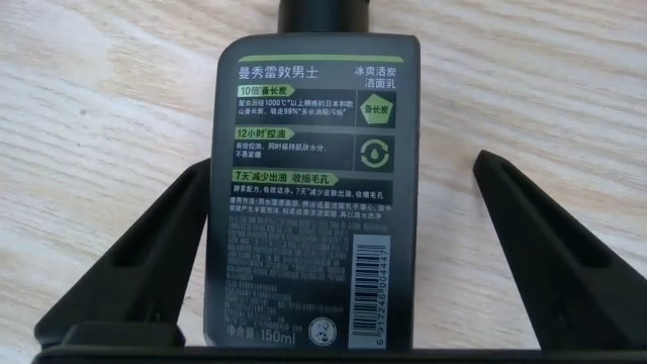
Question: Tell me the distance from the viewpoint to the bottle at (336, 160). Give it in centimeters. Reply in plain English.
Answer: Relative to the camera, the bottle at (336, 160) sits at a depth of 9.6 centimeters.

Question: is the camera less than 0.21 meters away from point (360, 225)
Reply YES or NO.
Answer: YES

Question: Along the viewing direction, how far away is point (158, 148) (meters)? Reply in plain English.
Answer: The distance between the lens and point (158, 148) is 0.151 meters.

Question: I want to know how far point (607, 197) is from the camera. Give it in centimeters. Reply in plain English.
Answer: From where the picture was taken, point (607, 197) is about 12.7 centimeters away.

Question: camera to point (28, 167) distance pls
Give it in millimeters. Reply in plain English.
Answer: The estimated depth of point (28, 167) from the camera is 156 millimeters.

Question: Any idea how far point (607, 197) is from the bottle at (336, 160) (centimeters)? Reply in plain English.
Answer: The actual distance between point (607, 197) and the bottle at (336, 160) is close to 11.4 centimeters.

